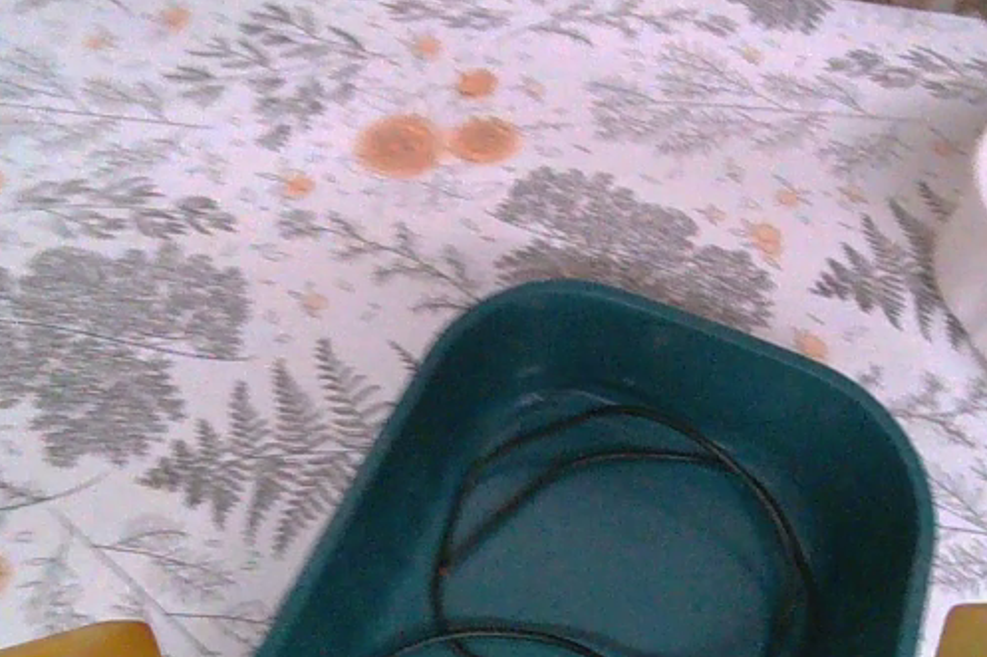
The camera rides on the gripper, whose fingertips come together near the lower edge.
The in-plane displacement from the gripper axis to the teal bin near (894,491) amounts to 10.9 cm to the right and 6.5 cm down.
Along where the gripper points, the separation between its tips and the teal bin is 12.8 cm.
